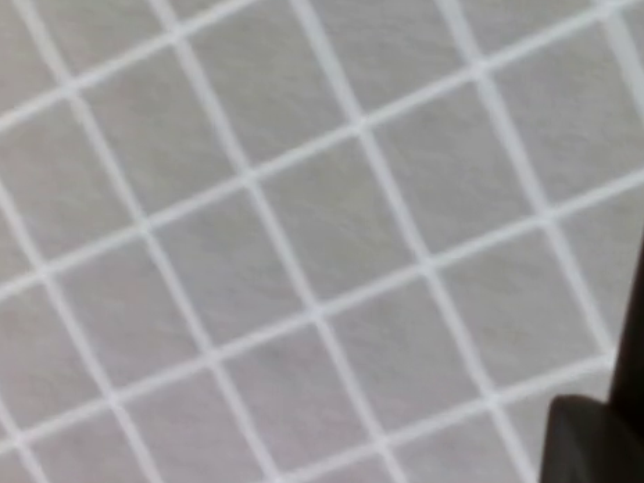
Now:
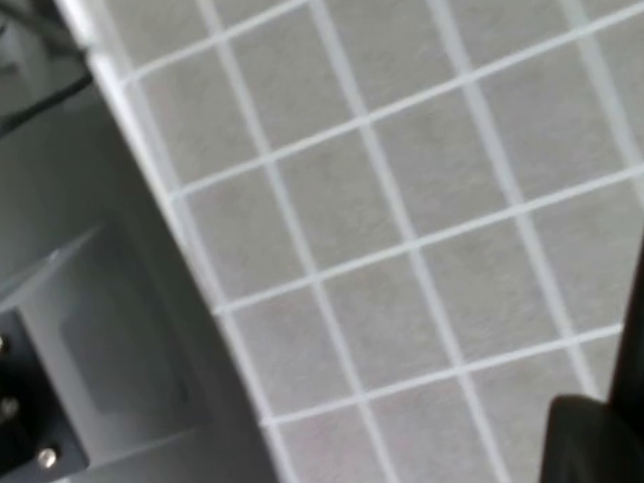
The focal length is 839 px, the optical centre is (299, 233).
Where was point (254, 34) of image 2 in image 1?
out of view
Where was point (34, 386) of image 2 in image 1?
out of view
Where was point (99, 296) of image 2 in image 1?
out of view
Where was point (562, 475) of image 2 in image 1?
on the gripper
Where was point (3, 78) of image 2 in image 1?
out of view
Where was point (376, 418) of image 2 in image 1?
out of view
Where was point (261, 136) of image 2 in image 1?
out of view
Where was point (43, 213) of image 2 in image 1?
out of view
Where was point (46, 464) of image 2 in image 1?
out of view
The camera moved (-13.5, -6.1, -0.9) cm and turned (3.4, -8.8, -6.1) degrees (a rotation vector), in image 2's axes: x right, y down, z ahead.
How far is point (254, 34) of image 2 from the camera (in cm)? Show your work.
Same point in image 1: out of view, so can't triangulate
Depth ≈ 35.8 cm
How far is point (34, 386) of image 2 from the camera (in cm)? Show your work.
Same point in image 1: out of view, so can't triangulate
Depth ≈ 41.5 cm
